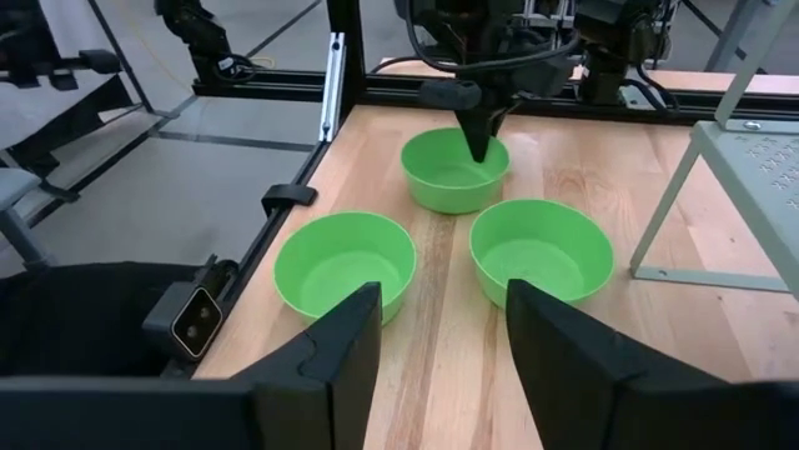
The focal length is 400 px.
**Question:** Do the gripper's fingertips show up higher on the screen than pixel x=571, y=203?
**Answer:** Nope

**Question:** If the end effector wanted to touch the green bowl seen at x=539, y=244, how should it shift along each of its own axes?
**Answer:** 12.5cm to the right, 10.1cm down, 26.9cm forward

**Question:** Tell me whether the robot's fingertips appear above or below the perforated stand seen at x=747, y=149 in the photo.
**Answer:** Below

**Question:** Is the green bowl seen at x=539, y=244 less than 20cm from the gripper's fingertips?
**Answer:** Nope

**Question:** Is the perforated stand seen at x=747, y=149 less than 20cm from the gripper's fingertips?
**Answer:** Nope

